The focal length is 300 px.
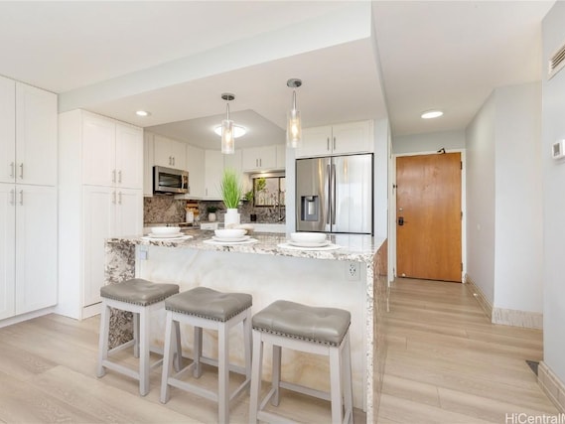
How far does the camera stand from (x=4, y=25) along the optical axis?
191 centimetres

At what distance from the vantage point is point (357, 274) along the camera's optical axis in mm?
1641

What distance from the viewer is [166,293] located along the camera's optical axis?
73.1 inches

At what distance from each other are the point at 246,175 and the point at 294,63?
12.1ft

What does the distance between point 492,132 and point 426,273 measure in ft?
8.16

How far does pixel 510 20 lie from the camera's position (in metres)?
2.00

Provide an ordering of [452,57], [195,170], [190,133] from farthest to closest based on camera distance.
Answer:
[195,170]
[190,133]
[452,57]

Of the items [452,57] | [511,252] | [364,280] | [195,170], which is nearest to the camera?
[364,280]

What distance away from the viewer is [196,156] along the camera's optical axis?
5.29 meters

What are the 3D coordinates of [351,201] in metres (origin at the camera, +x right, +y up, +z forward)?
(0.78, 0.12, 3.46)

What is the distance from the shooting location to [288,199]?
3773 mm

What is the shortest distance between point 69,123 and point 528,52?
4133mm

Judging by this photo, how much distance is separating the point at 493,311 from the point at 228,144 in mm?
3011

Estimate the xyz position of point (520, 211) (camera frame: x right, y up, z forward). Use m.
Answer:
(2.24, 0.01, 2.93)

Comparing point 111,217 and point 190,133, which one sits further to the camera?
point 190,133

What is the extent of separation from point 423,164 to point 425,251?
1.39m

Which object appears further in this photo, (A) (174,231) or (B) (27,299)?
(B) (27,299)

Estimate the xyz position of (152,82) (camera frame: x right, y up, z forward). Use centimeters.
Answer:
(-108, 107, 243)

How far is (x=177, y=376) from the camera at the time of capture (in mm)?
1813

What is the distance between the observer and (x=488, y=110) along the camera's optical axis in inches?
132

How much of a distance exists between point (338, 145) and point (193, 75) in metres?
1.83

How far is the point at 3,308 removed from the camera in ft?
8.61

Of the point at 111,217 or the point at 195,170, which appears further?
the point at 195,170
